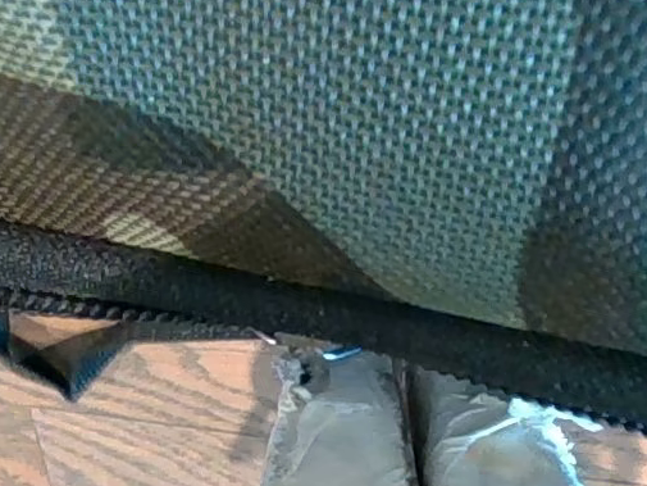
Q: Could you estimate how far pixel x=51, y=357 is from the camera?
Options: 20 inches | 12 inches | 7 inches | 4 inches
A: 12 inches
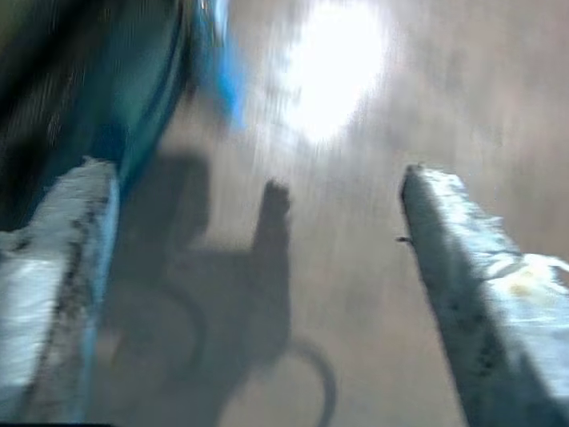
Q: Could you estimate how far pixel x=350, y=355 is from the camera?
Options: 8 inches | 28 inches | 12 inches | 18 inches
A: 12 inches
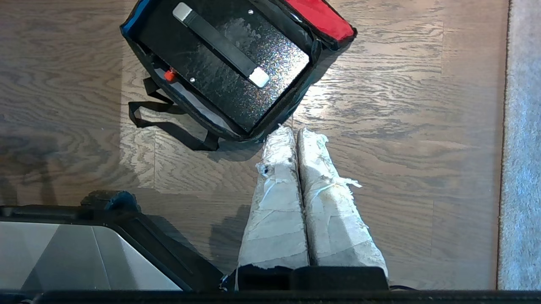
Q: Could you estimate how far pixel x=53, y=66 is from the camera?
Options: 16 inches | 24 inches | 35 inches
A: 24 inches
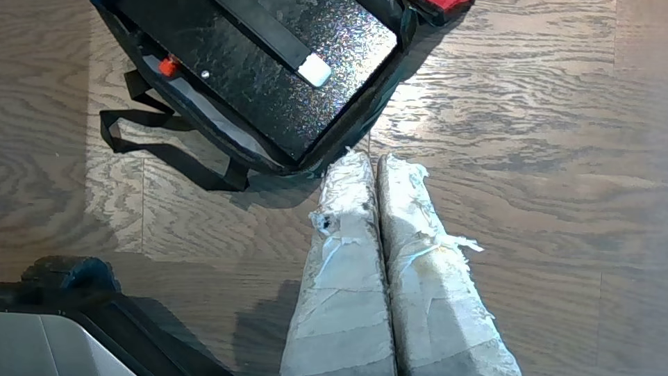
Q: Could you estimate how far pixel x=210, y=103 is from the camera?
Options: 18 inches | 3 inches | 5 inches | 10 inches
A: 18 inches
